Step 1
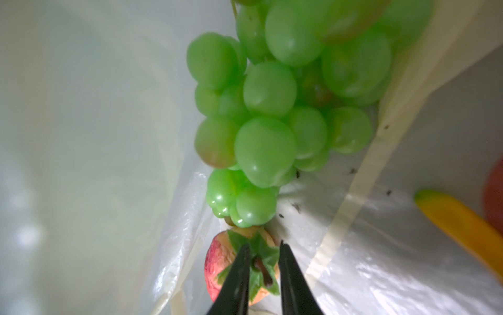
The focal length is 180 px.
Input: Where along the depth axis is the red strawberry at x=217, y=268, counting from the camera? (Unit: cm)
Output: 11.5 cm
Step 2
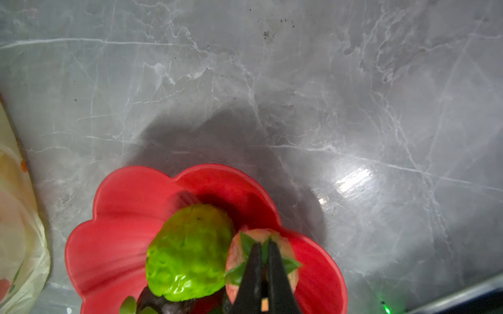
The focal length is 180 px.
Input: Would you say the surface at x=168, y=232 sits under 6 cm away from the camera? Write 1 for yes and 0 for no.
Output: 0
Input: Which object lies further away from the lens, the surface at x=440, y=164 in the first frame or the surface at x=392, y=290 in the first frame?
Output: the surface at x=392, y=290 in the first frame
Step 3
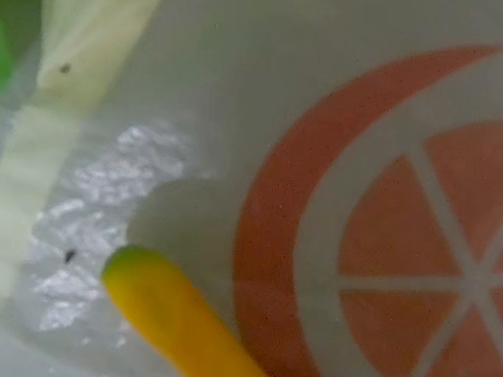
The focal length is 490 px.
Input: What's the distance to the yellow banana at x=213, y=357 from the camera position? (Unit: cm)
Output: 7.6 cm
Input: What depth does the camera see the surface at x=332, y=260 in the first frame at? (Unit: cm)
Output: 10.6 cm
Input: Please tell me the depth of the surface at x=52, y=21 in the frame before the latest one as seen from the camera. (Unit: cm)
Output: 18.4 cm
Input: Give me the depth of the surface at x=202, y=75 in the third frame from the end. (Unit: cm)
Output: 7.5 cm
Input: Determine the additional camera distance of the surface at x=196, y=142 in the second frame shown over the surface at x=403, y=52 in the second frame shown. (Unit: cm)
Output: 4.3 cm
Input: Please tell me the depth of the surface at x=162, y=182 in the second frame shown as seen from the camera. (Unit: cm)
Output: 14.7 cm
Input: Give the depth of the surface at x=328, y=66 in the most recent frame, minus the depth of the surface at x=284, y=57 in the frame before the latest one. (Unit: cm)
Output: -7.4 cm
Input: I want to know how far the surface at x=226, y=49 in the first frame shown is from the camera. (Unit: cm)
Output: 7.4 cm
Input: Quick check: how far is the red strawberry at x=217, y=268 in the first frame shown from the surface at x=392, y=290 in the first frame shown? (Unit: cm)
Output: 9.7 cm
